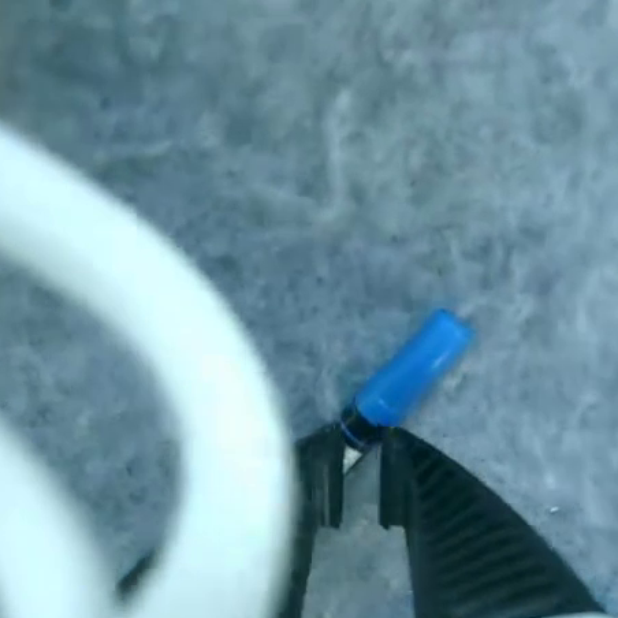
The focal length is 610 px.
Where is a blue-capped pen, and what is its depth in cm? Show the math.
Pixel: (410, 365)
Edges: (345, 443), (462, 320)
Apparent size = sqrt((462 - 345)^2 + (443 - 320)^2) = 170 px
Actual size: about 3.5 cm
Distance = focal length * actual size / apparent size = 610 * 3.5 / 170 = 12.6 cm
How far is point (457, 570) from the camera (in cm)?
8.8
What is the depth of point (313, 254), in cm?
11.9
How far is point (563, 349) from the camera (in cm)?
11.6
